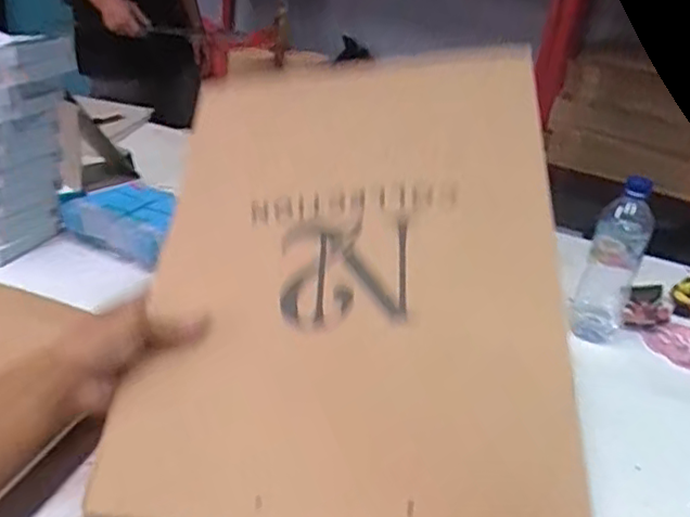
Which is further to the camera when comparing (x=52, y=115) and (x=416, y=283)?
(x=52, y=115)

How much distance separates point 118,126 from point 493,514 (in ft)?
4.658

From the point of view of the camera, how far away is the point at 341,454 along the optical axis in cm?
47.4

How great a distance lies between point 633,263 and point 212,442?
0.623m

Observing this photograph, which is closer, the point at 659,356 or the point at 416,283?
the point at 416,283

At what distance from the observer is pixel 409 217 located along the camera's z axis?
0.553m

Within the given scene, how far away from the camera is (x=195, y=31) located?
1815 millimetres

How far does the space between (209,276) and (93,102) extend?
1.497 meters

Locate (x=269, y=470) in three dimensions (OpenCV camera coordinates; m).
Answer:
(-0.053, 0.150, 0.466)

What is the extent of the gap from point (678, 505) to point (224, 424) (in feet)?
1.551

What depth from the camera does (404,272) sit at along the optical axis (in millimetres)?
530

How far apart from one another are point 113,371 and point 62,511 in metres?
0.153

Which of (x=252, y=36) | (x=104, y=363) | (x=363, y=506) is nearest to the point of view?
(x=363, y=506)

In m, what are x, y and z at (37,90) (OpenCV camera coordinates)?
(-0.416, -0.227, 0.890)

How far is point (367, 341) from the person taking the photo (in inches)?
19.94

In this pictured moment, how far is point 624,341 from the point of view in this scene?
924 millimetres

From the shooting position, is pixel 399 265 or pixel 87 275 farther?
pixel 87 275

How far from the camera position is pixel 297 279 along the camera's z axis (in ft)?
1.791

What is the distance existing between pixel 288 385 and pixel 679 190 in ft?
5.135

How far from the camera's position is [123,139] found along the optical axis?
4.808 feet

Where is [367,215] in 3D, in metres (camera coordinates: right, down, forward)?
(0.019, -0.037, 0.565)

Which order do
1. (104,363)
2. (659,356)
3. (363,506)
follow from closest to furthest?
1. (363,506)
2. (104,363)
3. (659,356)

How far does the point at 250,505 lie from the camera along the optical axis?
455 millimetres
